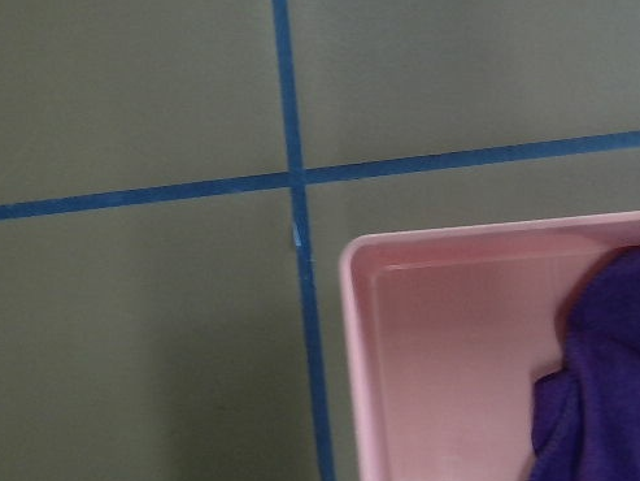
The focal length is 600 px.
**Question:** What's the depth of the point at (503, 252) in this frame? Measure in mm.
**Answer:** 367 millimetres.

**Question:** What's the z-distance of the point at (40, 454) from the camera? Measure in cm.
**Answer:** 39 centimetres.

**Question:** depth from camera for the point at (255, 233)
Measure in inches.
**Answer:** 15 inches.

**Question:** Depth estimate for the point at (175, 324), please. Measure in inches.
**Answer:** 15 inches.

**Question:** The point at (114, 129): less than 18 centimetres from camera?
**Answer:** No.

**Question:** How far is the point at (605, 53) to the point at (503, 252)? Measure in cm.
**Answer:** 15 centimetres.

